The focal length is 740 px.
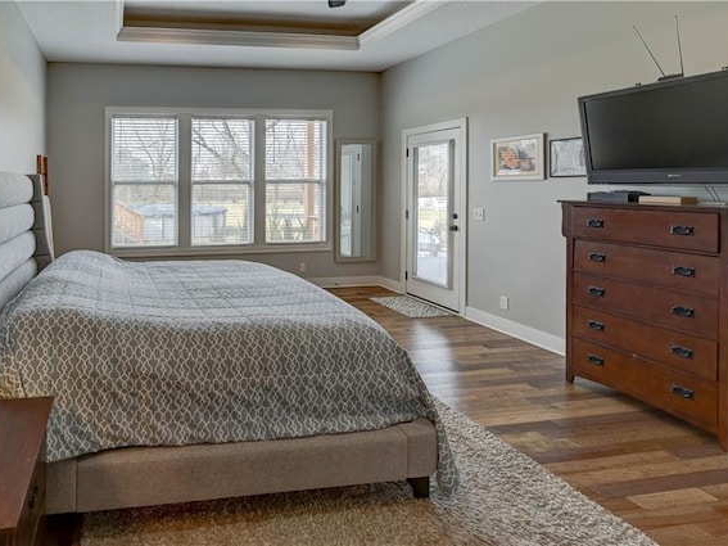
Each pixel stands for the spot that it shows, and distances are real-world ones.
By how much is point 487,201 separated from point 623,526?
4.25m

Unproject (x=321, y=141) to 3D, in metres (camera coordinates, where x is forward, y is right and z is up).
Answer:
(9.08, -0.52, 1.61)

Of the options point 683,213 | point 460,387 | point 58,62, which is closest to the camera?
point 683,213

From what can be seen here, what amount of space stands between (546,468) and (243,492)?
138cm

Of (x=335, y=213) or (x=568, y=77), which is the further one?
(x=335, y=213)

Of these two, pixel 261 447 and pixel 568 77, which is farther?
pixel 568 77

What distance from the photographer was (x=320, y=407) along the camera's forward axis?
2773 mm

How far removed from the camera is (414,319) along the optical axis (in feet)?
23.0

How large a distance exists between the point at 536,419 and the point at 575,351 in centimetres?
81

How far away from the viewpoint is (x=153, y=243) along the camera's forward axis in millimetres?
8573

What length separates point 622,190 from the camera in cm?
463

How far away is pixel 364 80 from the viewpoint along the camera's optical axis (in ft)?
29.9

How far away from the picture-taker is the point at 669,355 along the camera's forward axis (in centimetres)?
381

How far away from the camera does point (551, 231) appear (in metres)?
5.64

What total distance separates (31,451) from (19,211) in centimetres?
279

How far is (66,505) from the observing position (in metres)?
2.50

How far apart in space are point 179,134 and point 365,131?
224cm

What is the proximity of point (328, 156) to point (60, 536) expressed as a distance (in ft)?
22.9

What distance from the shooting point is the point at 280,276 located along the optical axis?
164 inches

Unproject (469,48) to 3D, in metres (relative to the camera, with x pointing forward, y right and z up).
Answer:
(6.85, 0.98, 2.09)

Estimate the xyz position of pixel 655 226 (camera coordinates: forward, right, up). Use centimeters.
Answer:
(385, 153, 24)

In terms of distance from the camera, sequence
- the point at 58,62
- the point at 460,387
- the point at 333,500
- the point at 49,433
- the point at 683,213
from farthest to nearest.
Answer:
the point at 58,62, the point at 460,387, the point at 683,213, the point at 333,500, the point at 49,433

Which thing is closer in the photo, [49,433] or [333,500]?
[49,433]
